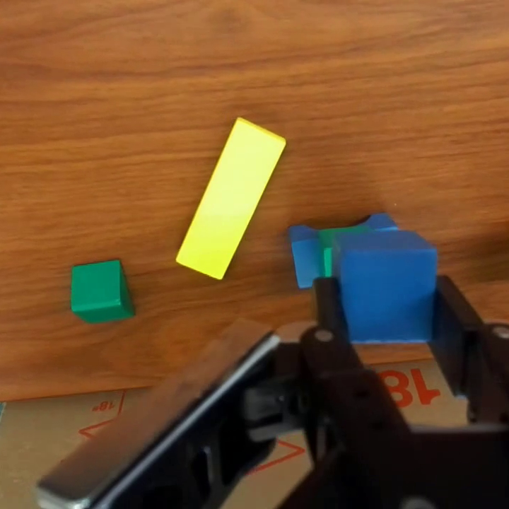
How broad is the green block seen at (101, 301) in centimeters? Tell me briefly.

Best guess: 3.3 cm.

Out of the small plain mid-blue cube seen at (384, 260) and the green block seen at (101, 301), which is closer in? Tell me briefly.

Going with the small plain mid-blue cube.

